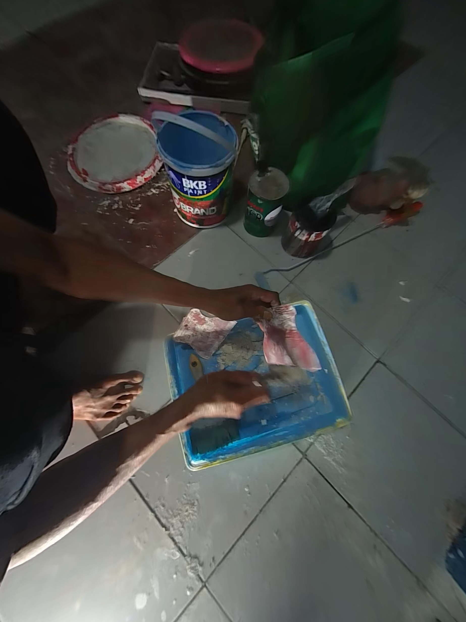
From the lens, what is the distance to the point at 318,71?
1.245 ft

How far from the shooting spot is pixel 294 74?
374 mm

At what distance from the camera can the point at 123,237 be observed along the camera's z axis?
1.958 ft

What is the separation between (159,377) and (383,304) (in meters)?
0.635

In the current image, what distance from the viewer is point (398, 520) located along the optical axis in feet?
1.391

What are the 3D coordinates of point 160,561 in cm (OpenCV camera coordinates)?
(-14.5, 50.5, 40.4)

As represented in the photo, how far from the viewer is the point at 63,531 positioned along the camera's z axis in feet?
0.794

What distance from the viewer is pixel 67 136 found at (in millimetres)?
703

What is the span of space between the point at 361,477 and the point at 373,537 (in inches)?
4.25

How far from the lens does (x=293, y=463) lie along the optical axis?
45.1cm

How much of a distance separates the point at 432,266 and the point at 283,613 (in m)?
0.858

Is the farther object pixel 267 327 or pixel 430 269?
pixel 430 269

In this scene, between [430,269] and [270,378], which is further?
[430,269]

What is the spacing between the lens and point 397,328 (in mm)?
552

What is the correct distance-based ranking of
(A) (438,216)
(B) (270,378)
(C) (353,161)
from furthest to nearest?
(A) (438,216) → (C) (353,161) → (B) (270,378)

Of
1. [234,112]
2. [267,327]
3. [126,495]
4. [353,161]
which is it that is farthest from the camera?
[234,112]

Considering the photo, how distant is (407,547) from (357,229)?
2.506 ft

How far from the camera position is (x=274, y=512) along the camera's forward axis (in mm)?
429

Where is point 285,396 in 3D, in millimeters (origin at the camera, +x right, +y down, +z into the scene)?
(127, 207, 485)

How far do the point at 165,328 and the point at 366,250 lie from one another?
0.631 metres

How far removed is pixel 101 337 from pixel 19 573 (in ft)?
1.543

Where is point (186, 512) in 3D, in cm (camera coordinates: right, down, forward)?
(-9.7, 42.7, 42.4)

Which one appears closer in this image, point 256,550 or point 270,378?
point 270,378
